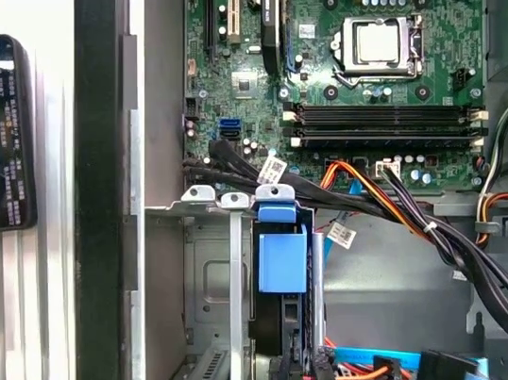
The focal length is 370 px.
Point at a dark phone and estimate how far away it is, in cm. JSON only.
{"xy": [6, 196], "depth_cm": 31.6}
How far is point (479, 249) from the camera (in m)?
0.241
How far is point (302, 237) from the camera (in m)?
0.167
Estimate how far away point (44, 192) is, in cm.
32.7
